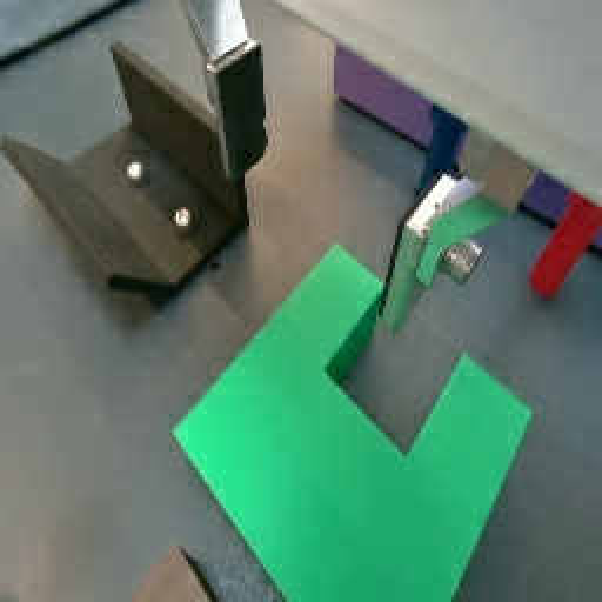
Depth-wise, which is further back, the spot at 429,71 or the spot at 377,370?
spot at 377,370
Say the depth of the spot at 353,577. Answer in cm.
11.8
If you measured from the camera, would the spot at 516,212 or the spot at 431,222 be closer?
spot at 431,222
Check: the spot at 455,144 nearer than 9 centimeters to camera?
Nope.
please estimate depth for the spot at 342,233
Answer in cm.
22.7
